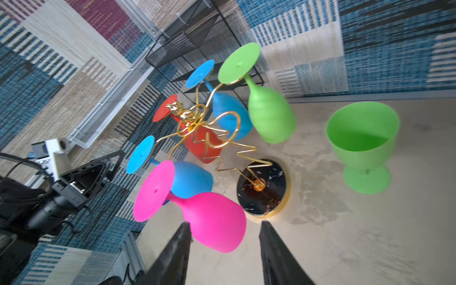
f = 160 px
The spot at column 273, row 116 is 208 mm above the table.
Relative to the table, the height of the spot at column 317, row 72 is 66 mm.
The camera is 411 mm above the table.
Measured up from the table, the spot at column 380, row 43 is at 111 mm.
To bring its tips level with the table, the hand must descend 327 mm.
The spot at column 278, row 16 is 241 mm above the table.
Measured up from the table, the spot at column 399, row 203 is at 0 mm.
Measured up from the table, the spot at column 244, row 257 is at 0 mm.
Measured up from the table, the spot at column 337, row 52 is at 112 mm.
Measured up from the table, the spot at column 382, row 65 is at 58 mm.
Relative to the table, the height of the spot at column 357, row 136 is 108 mm.
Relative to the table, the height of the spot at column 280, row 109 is 207 mm.
